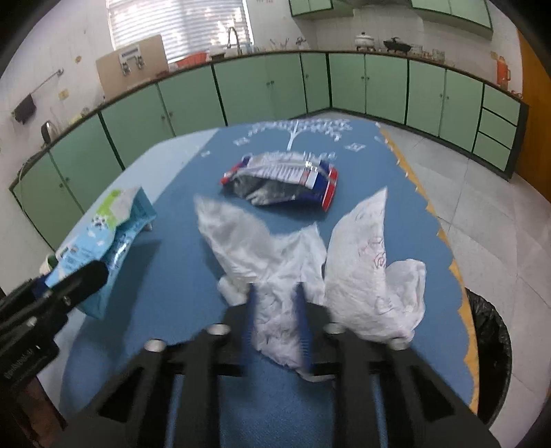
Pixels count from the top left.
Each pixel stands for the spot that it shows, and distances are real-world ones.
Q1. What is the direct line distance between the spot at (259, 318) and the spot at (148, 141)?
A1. 62 in

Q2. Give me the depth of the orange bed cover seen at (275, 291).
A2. no orange bed cover in view

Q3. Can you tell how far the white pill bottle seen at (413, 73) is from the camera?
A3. no white pill bottle visible

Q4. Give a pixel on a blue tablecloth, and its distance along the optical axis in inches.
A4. (172, 276), 6 in

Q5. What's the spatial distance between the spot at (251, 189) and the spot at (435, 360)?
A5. 9 in

